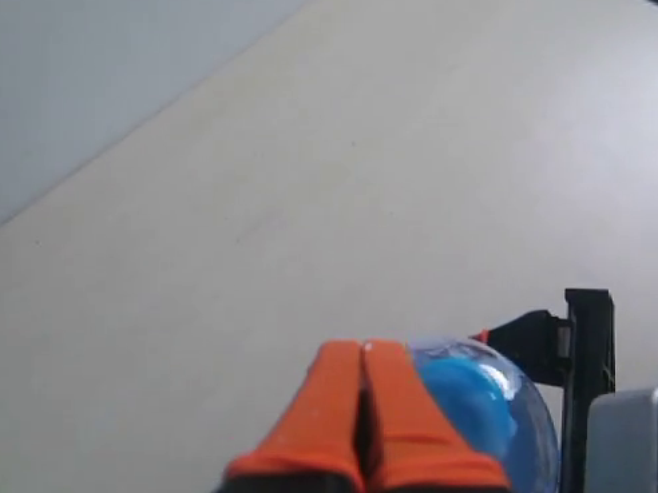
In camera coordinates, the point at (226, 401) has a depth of 0.44 metres.
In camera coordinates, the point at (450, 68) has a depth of 0.60 metres.
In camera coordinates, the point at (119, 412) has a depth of 0.44 metres.
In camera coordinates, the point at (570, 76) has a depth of 0.60 metres.
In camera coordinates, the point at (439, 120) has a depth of 0.57 metres.
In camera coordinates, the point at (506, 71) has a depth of 0.60 metres.
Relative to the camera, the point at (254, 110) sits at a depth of 0.57 metres.
